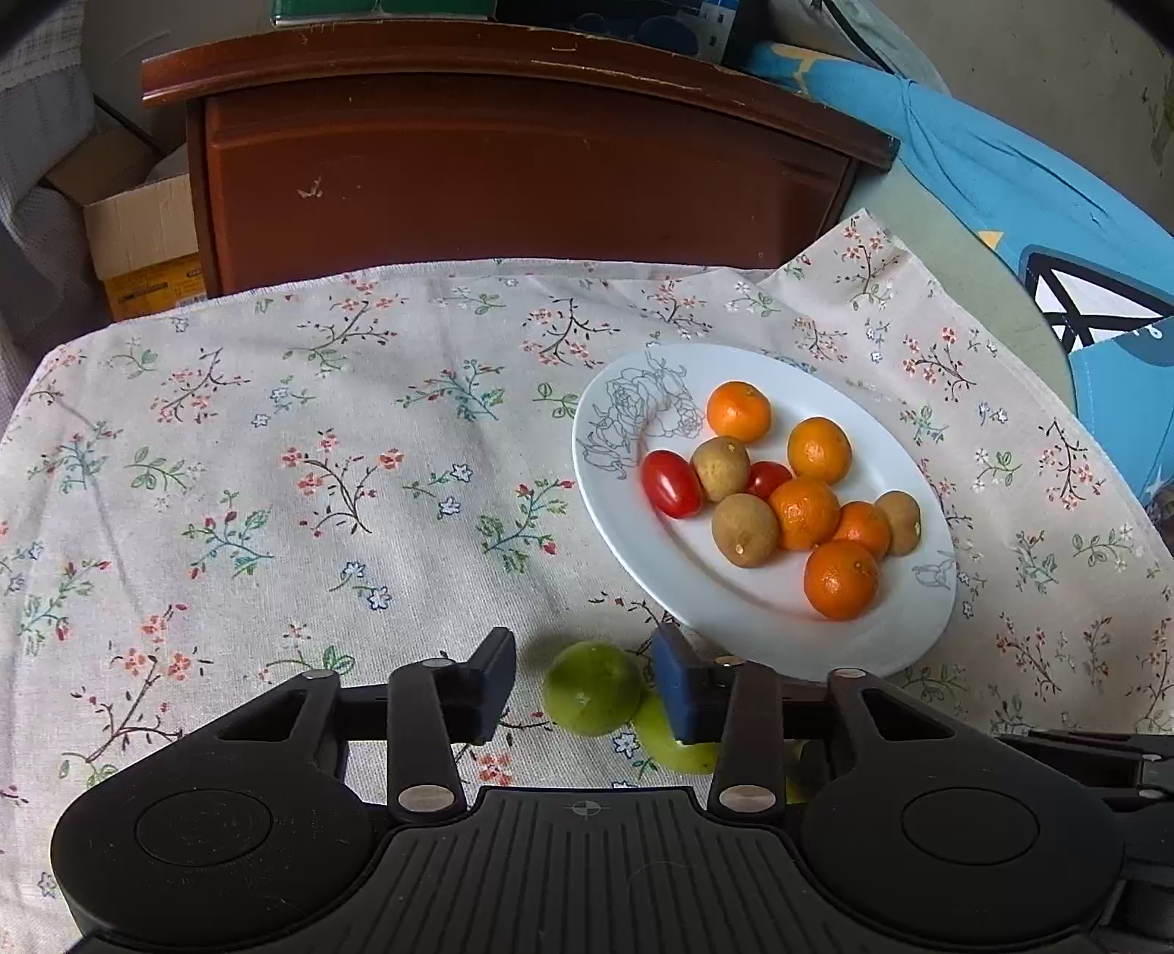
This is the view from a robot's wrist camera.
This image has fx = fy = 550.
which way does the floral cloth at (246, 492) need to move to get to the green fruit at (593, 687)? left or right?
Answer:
right
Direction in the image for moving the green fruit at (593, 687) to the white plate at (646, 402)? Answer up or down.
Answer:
up
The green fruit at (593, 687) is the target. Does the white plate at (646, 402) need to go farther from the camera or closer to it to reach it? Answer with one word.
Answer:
closer
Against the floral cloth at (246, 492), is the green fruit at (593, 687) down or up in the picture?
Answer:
down
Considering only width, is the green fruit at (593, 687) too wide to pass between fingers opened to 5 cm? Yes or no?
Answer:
No.
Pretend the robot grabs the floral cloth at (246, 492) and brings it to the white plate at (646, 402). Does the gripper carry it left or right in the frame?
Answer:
right
